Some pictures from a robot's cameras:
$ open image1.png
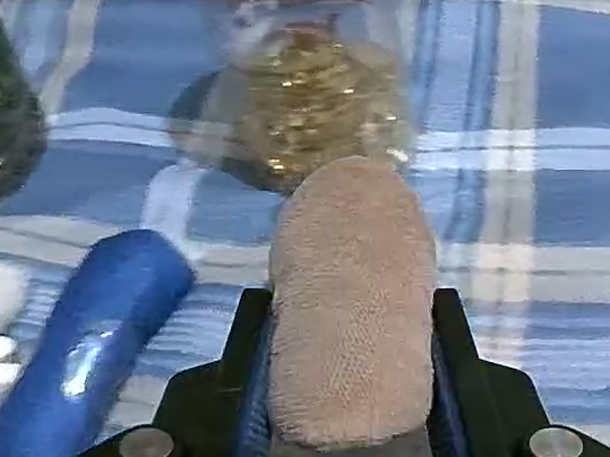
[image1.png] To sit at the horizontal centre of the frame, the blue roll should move right.
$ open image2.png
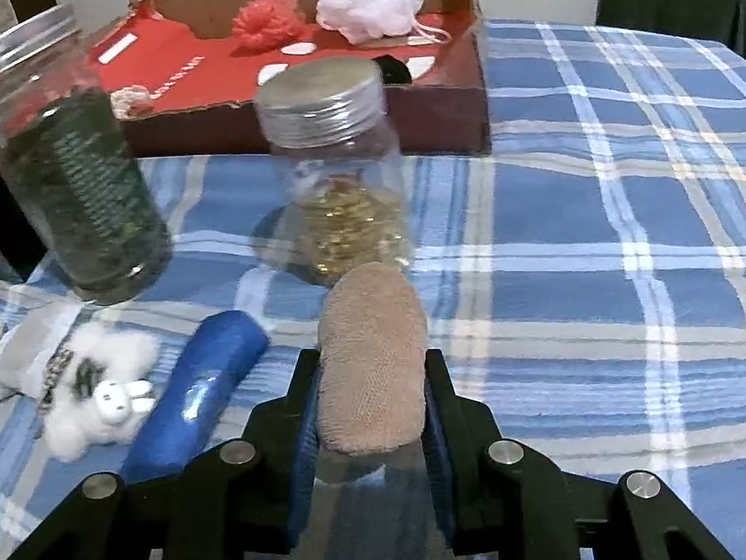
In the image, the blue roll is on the left.
